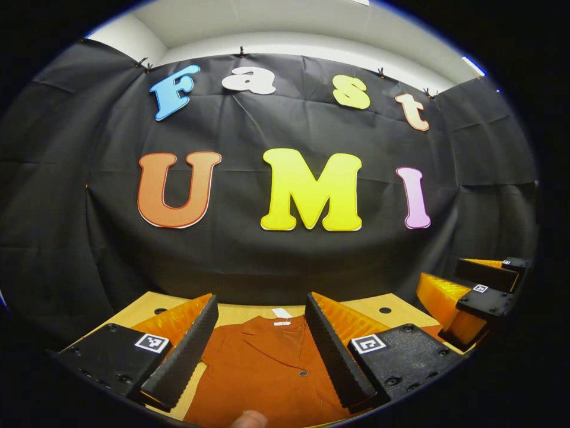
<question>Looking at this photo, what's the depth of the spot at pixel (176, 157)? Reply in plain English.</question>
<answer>Looking through the camera, the spot at pixel (176, 157) is about 558 millimeters away.</answer>
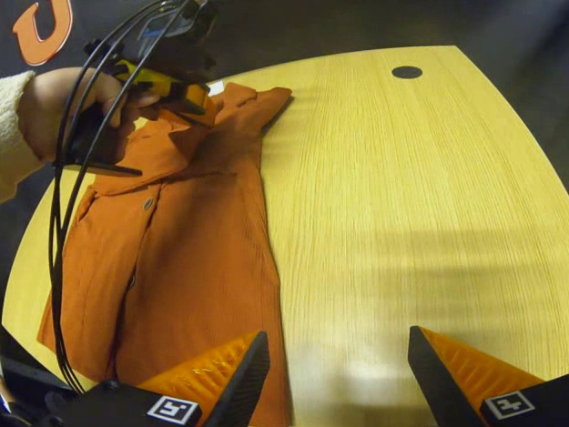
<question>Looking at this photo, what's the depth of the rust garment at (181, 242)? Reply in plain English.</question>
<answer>Looking through the camera, the rust garment at (181, 242) is about 300 millimeters away.</answer>
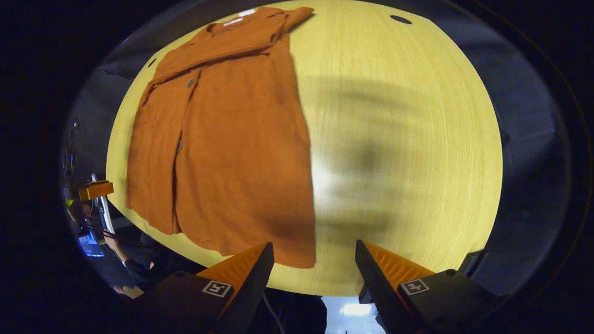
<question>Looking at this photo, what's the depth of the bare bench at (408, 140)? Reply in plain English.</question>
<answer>Looking through the camera, the bare bench at (408, 140) is about 166 millimeters away.</answer>
